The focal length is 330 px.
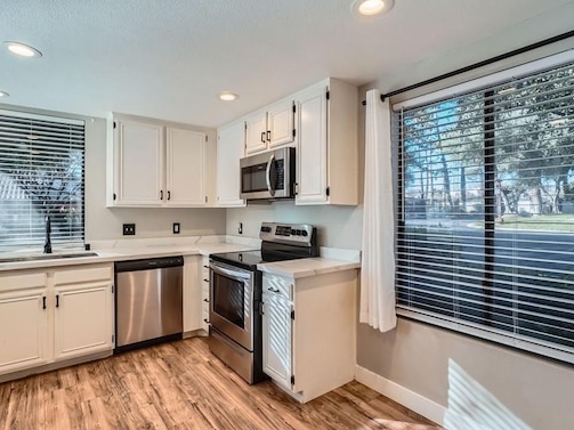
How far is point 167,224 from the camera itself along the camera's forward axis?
3.80m

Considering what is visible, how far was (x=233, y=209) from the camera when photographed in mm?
4095

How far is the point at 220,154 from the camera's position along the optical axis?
3.72 m

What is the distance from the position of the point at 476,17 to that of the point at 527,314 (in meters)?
1.53

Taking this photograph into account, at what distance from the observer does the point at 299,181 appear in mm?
2625

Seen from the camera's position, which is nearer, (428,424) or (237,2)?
(237,2)

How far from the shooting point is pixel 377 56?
6.88 ft

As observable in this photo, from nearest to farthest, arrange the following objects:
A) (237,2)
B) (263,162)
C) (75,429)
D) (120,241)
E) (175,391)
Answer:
(237,2), (75,429), (175,391), (263,162), (120,241)

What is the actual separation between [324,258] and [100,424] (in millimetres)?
1873

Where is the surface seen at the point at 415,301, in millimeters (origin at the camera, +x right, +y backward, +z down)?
(862, -2230, 581)

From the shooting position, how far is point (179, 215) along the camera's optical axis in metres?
3.89

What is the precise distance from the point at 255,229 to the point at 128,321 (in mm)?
1510

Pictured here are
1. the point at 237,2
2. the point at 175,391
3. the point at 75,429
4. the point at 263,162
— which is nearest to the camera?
the point at 237,2

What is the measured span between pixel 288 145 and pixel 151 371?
7.09 feet

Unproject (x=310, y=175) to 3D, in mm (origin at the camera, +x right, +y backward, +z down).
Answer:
(180, -2523, -302)

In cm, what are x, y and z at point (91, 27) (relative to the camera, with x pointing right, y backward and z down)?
(-101, -173, -97)

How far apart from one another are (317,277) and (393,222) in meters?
0.64

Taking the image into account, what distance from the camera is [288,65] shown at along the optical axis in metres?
2.19

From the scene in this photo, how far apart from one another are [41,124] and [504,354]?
13.5ft

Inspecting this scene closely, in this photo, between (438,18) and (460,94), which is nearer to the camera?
(438,18)

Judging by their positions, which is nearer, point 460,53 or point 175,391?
point 460,53

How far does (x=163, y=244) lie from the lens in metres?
3.74

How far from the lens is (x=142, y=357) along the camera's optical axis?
2961 mm
